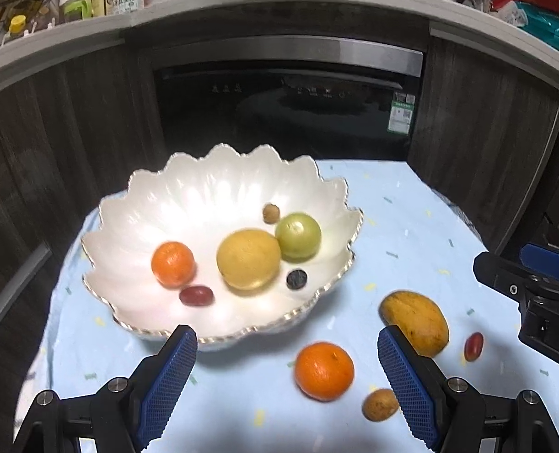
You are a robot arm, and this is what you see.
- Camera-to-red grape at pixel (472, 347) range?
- I'd say 19.6 centimetres.
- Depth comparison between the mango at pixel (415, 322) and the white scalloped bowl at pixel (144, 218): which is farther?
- The white scalloped bowl, by depth.
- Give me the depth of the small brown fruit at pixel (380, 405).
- 16.2 centimetres or so.
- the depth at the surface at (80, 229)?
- About 50.4 centimetres from the camera.
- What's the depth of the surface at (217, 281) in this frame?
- Roughly 27.4 centimetres from the viewpoint.
